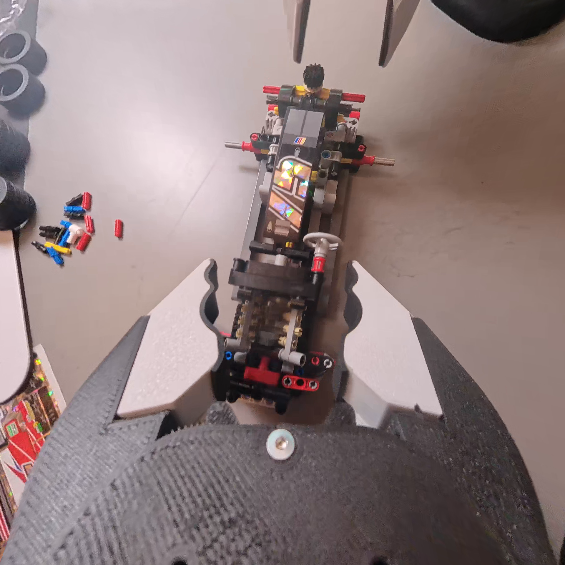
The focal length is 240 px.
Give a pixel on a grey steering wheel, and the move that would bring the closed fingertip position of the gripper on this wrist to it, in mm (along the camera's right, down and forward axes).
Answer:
(321, 240), offset (23, -10, -13)

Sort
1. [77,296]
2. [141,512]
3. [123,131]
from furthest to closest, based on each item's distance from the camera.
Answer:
[123,131] → [77,296] → [141,512]

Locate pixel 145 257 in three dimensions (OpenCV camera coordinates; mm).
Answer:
(-117, -21, 202)

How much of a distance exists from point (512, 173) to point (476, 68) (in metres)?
0.102

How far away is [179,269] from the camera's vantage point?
19.8 centimetres

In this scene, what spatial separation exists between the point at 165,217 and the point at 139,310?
8.2cm

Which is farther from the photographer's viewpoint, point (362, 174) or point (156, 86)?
point (156, 86)

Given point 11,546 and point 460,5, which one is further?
point 460,5

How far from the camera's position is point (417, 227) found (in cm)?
18.8

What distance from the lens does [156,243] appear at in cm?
20.4

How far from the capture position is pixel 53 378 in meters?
0.190

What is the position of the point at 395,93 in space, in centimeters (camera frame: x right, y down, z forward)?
(10.0, -16.6, 20.9)

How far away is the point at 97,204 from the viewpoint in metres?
0.214

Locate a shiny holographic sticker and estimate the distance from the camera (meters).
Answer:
(290, 189), 0.145 meters

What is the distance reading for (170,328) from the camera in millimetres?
84

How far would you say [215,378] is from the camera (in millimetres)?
70

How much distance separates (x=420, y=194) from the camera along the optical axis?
192mm

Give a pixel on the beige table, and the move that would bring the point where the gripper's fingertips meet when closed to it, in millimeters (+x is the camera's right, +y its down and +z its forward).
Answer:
(458, 214), offset (139, -39, 34)

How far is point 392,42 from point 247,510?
202mm

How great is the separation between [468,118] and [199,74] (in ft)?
0.811

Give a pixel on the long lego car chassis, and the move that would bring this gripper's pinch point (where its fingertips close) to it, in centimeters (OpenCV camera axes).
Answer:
(293, 232), offset (0.7, -1.6, -0.8)
